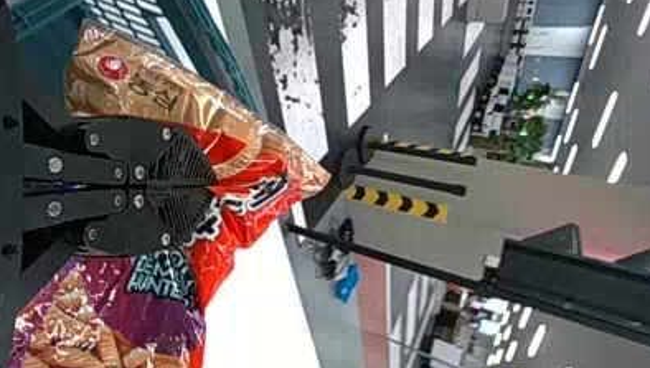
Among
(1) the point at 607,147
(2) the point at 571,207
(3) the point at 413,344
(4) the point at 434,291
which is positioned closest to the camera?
(2) the point at 571,207

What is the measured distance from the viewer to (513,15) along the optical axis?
1203.0 cm

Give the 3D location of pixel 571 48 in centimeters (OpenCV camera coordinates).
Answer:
(803.2, -441.6, 1164.5)

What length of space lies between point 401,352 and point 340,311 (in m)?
4.15

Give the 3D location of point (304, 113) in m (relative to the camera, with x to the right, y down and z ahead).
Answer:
(-0.121, -0.416, 2.099)

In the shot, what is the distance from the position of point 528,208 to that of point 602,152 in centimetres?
573.4

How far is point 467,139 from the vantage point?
8.92m

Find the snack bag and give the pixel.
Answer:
[253,177]

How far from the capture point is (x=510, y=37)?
40.047 ft

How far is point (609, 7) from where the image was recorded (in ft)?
32.04

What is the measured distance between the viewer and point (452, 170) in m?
2.92

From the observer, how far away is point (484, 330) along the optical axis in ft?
36.38

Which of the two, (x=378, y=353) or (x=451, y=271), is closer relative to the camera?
(x=451, y=271)

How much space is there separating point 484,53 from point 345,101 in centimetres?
705.0

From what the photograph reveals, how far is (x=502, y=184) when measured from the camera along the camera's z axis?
8.847ft

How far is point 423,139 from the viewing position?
4.82 metres

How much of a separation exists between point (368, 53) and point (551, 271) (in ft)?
6.22

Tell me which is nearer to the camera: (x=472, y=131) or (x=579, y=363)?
(x=579, y=363)
